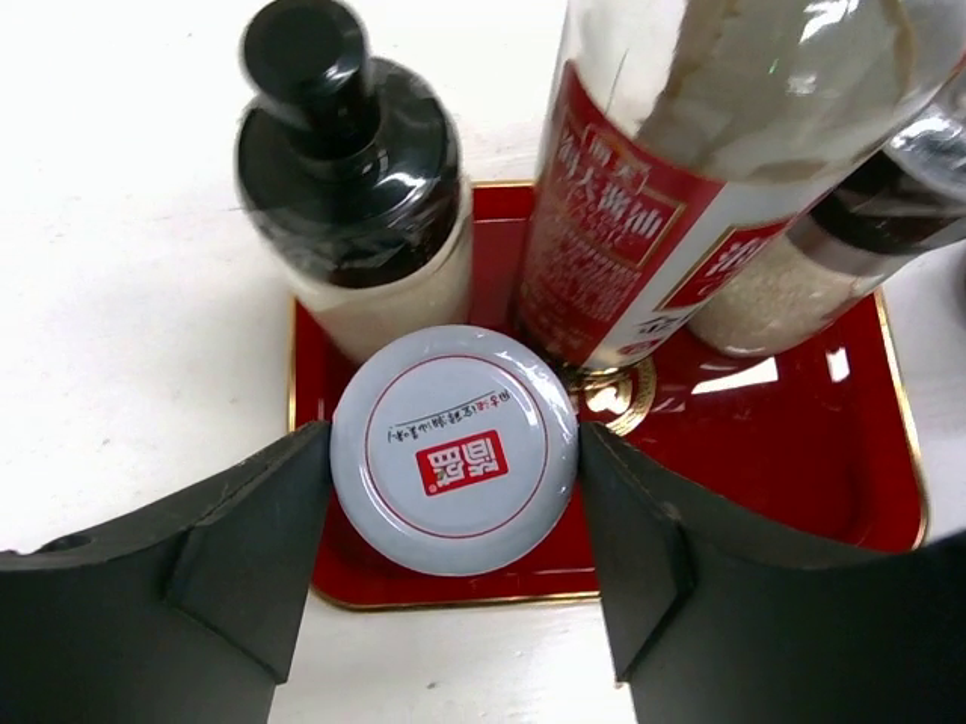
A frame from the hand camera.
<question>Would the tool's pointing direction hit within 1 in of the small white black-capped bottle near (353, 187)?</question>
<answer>nope</answer>
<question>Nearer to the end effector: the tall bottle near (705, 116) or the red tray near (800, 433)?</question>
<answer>the tall bottle</answer>
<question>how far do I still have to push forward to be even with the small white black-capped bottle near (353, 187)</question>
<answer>~1.5 in</answer>
